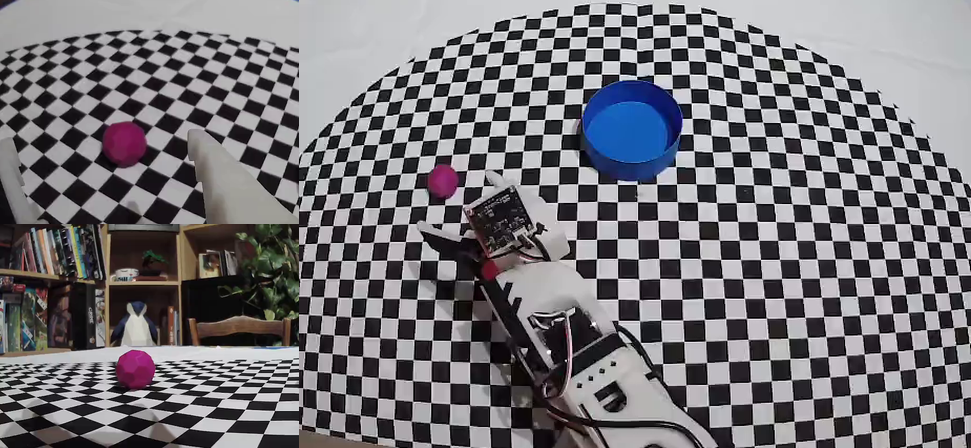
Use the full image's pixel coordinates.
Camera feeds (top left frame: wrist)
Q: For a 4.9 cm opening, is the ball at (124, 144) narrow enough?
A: yes
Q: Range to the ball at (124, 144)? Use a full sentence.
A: The depth at the ball at (124, 144) is 22.0 cm.
